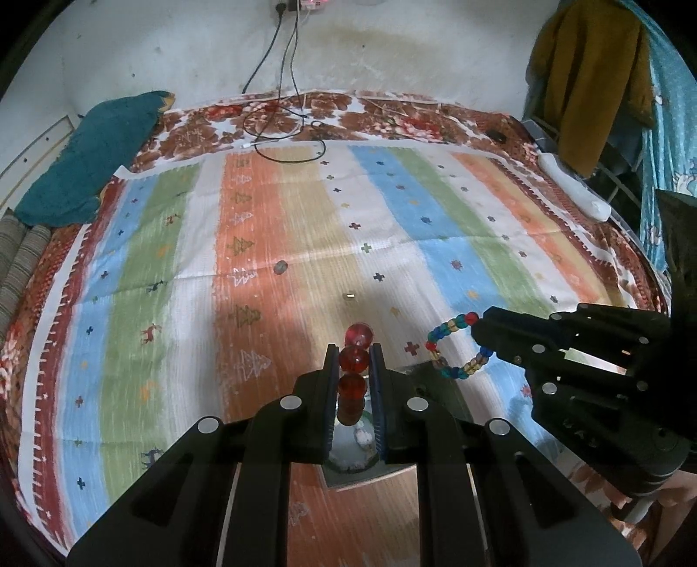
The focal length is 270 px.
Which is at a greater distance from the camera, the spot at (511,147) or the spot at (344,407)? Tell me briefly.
The spot at (511,147), I'd say.
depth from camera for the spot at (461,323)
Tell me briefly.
Approximately 16.0 centimetres.
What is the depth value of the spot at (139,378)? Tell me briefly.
It's roughly 23.4 centimetres from the lens.
